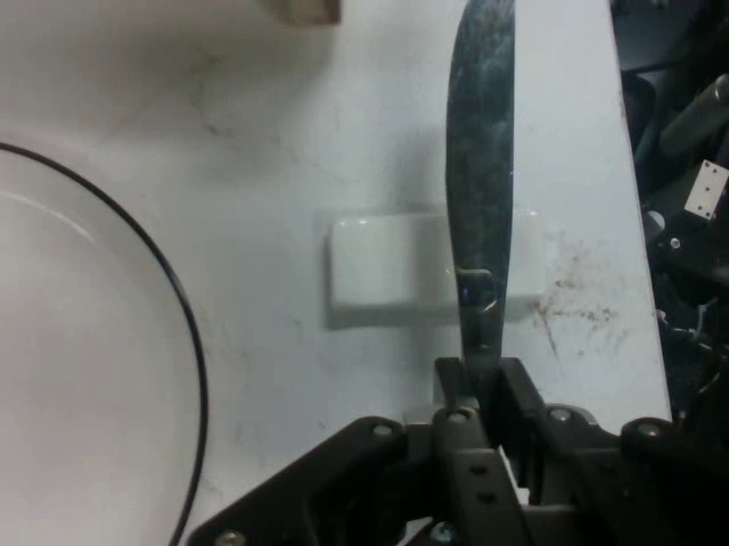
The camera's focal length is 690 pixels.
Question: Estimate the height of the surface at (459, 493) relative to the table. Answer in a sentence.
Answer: It's 130 mm up.

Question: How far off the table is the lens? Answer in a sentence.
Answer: It's 239 mm up.

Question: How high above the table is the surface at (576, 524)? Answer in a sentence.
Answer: Its height is 128 mm.

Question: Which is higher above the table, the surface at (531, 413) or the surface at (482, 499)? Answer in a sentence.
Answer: It's the surface at (482, 499).

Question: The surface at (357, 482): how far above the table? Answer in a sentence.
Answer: Its height is 114 mm.

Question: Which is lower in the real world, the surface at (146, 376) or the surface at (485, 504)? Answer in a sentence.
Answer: The surface at (146, 376) is lower.

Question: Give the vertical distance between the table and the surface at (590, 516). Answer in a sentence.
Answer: Its height is 131 mm.

